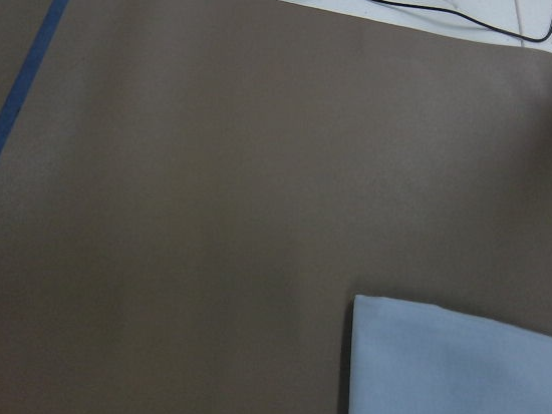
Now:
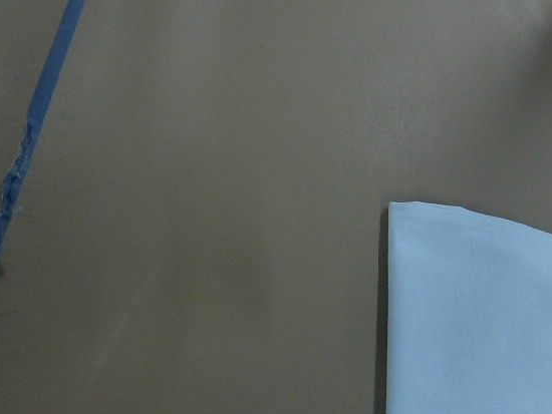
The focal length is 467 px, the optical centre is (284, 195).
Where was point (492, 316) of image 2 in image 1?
out of view
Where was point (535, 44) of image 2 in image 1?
[534, 121]
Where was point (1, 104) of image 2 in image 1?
out of view
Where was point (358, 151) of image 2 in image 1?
[327, 238]
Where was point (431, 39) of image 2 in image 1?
[417, 114]
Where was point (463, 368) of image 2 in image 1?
out of view
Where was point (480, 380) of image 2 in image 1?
out of view
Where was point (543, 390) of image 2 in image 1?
out of view
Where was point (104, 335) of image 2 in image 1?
out of view
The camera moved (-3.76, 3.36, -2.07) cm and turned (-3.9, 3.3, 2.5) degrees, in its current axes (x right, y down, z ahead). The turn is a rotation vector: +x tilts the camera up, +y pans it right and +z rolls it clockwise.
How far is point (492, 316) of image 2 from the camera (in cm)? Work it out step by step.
In image 1: out of view, so can't triangulate
Depth by eye ≈ 27.3 cm
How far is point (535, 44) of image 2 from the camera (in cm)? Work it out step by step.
In image 1: (534, 121)
Lens distortion: small
Without the rotation = (534, 121) rotated by (3.9, -3.3, -2.5) degrees = (499, 80)
Parallax in x = 499 - 535 = -36 px
Pixels from centre = 499 - 284 = 215 px
Depth = (focal length * move right - pixels from centre * move ahead) / parallax = (467 * (-3.76) - 215 * (-2.07)) / (-36) = (-1755.92 - (-445.05)) / (-36) = -1310.87 / (-36) = 36.4 cm
